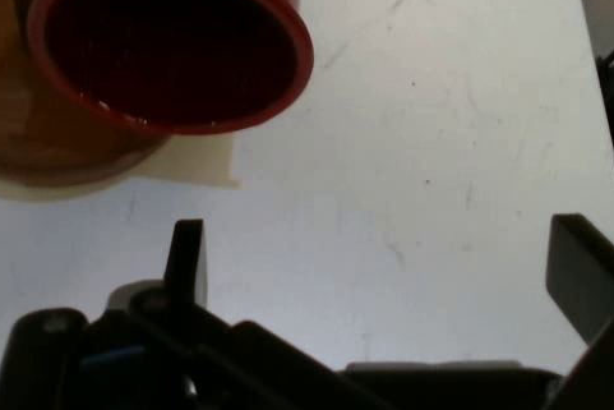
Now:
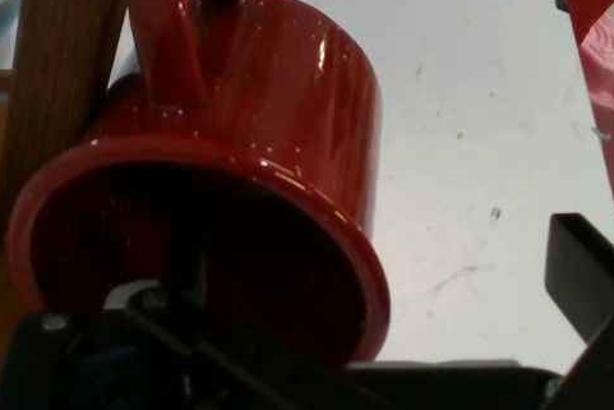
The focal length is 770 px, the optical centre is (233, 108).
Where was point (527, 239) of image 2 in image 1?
out of view
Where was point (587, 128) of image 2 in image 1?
out of view
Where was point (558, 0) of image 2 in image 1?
out of view
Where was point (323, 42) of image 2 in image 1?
out of view
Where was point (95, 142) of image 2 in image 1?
out of view
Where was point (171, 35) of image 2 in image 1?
out of view
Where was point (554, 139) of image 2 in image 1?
out of view
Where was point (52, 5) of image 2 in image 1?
out of view
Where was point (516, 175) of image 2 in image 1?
out of view
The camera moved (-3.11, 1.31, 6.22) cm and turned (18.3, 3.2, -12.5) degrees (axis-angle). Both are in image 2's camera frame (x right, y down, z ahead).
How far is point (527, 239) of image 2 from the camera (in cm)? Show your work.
Same point in image 1: out of view, so can't triangulate
Estimated depth ≈ 36.9 cm
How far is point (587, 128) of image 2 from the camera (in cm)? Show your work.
Same point in image 1: out of view, so can't triangulate
Estimated depth ≈ 44.2 cm
